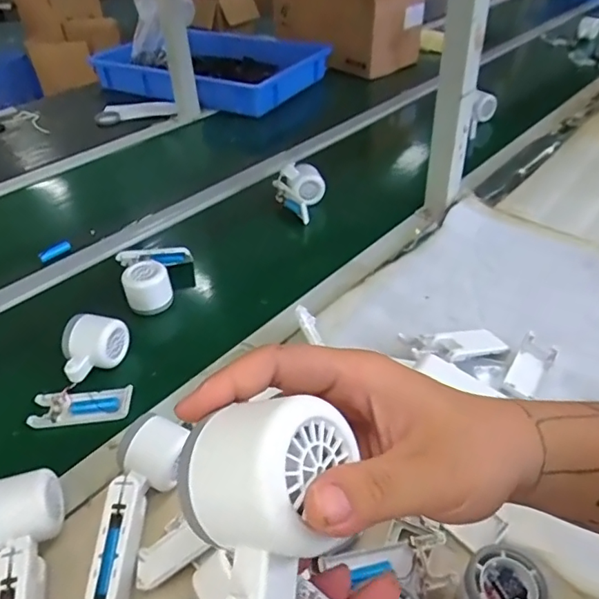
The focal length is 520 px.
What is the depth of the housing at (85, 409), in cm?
56.1
